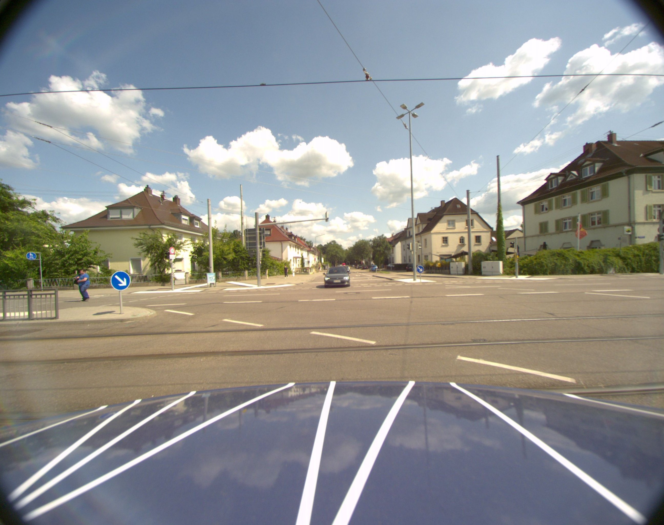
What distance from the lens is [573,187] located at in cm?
2886

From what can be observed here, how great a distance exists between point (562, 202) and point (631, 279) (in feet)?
71.7

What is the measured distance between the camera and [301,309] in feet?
27.6

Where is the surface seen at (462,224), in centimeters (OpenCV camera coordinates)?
(2304, -727, 4170)

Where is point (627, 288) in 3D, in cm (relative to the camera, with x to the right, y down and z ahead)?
(1252, 101, 992)

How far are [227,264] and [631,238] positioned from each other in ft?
139

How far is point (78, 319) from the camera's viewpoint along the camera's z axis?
7272mm

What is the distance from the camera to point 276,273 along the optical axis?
32.4 m

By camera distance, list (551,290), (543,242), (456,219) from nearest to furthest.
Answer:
(551,290) < (543,242) < (456,219)

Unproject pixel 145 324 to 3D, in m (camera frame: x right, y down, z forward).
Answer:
(-5.47, 1.73, 6.79)

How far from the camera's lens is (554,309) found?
6.87 meters

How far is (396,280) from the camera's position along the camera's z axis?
20.9 meters

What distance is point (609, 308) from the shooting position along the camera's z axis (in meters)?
6.75

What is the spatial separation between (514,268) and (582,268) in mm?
4566

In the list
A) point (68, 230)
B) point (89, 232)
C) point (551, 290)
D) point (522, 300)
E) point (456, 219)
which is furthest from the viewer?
point (456, 219)

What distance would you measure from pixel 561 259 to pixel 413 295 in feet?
64.4

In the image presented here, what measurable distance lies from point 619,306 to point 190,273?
2913 cm

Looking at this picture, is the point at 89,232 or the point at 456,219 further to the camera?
the point at 456,219

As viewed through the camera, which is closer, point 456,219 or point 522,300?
point 522,300

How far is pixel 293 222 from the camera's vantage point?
20114 millimetres

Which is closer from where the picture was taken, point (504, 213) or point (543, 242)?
point (504, 213)

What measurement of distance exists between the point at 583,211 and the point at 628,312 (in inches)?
1260

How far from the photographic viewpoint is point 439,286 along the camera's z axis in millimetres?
13936
